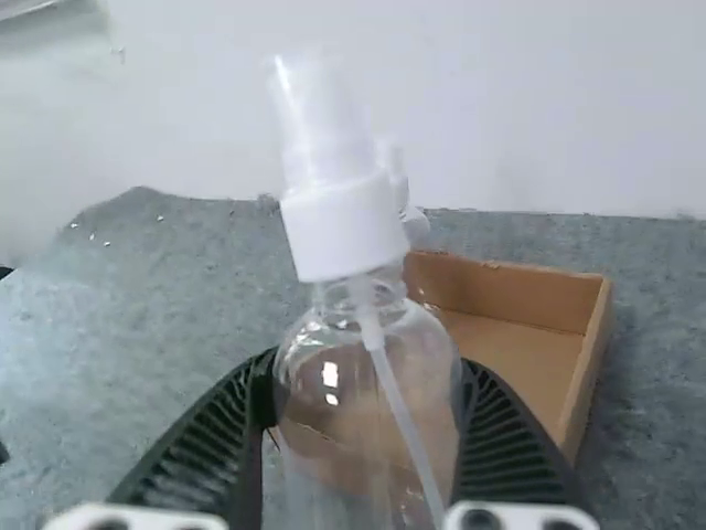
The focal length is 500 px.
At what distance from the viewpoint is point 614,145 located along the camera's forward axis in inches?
17.49

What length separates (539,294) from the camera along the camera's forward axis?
0.336 meters

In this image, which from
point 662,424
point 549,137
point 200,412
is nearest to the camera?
point 200,412

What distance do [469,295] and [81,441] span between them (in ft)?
1.070

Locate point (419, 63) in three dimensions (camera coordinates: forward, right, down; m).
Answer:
(0.466, 0.053, -0.189)

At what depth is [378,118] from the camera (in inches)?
20.65

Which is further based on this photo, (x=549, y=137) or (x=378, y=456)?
(x=549, y=137)

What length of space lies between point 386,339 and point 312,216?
0.099 ft

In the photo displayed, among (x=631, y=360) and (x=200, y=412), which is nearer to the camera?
(x=200, y=412)

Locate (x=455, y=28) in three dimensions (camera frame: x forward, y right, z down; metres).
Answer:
(0.433, 0.080, -0.206)

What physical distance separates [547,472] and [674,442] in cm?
23.4

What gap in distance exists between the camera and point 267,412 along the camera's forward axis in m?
0.113

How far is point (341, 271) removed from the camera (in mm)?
99

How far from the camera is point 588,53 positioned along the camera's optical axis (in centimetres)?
40.6

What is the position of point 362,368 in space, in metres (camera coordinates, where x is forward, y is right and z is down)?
(0.104, 0.000, 0.022)

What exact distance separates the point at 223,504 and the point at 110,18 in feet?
2.113

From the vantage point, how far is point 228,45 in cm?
53.8

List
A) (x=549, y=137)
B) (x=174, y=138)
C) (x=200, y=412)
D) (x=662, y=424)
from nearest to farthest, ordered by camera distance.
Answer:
(x=200, y=412) → (x=662, y=424) → (x=549, y=137) → (x=174, y=138)

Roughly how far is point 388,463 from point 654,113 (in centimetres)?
42.6

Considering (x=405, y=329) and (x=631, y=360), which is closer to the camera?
(x=405, y=329)

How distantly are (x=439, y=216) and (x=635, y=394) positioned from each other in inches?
10.75

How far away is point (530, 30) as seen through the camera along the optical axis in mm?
411

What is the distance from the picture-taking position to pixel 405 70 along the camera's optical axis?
0.476 meters
